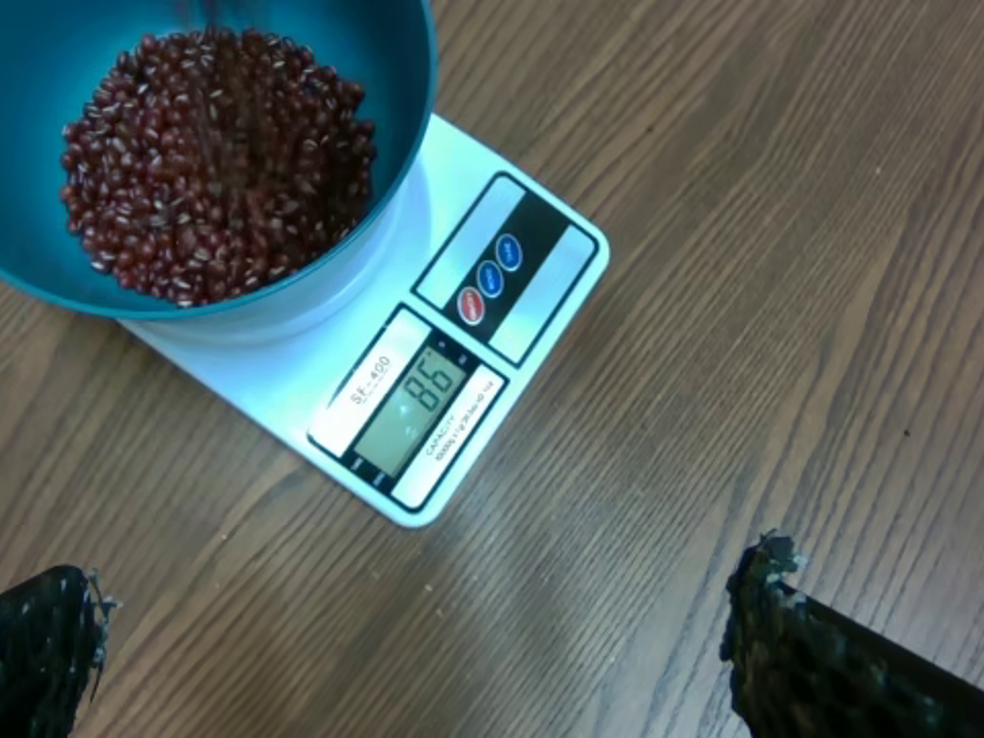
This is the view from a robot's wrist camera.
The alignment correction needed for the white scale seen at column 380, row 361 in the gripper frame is 1.6 centimetres left and 4.4 centimetres down.
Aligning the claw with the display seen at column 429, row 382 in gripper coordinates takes 0.3 centimetres right and 5.2 centimetres down.
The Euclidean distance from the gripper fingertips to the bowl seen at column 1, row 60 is 24.7 centimetres.
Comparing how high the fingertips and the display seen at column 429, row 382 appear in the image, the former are lower.
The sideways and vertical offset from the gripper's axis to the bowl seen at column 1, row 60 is 14.8 centimetres left and 6.8 centimetres up.
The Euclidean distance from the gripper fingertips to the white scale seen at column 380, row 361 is 18.0 centimetres.
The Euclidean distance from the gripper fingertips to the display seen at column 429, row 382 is 17.9 centimetres.
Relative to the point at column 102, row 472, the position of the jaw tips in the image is lower.
